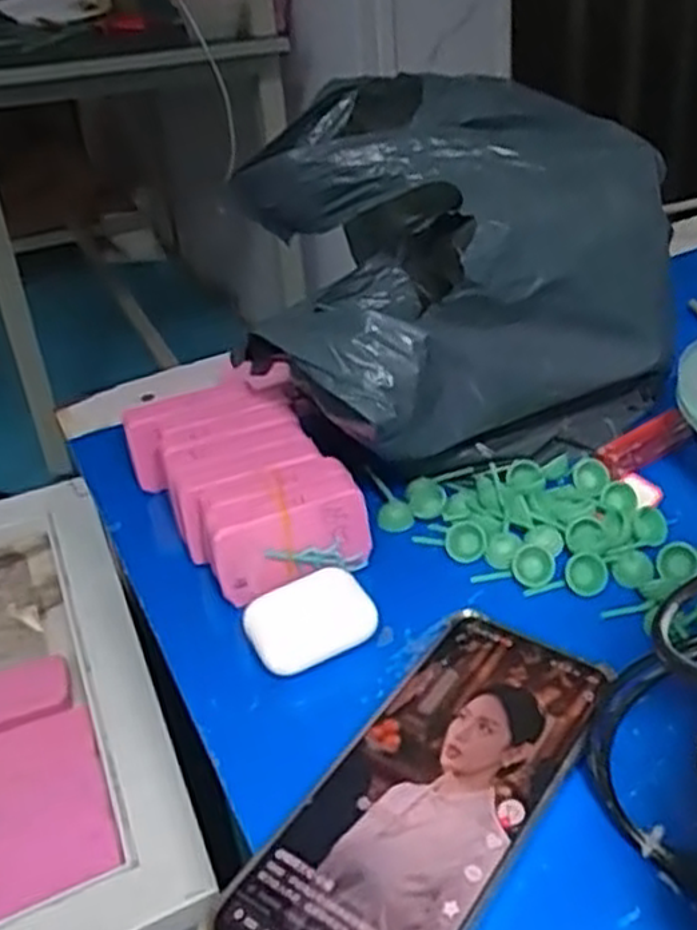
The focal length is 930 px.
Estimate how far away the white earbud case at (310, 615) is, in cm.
40.6
